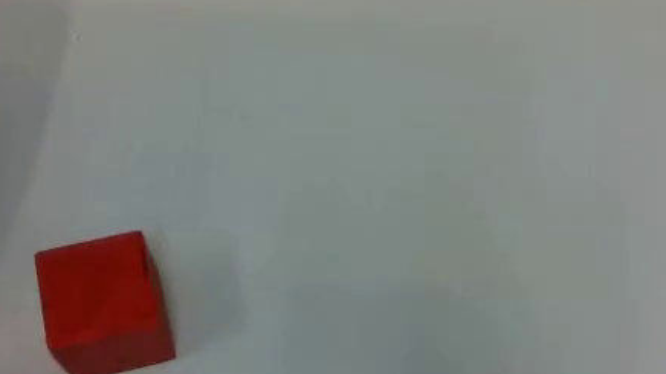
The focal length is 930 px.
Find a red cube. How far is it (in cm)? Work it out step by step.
Location: (104, 319)
Opposite edges: (87, 241), (116, 372)
Span in pixels = sqrt((116 - 87)^2 + (372 - 241)^2) = 134 px
Actual span: about 6.4 cm
Depth = focal length * actual span / span in pixels = 930 * 6.4 / 134 = 44.4 cm
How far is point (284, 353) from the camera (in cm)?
45.7
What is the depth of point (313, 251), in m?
0.481
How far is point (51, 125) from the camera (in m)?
0.511
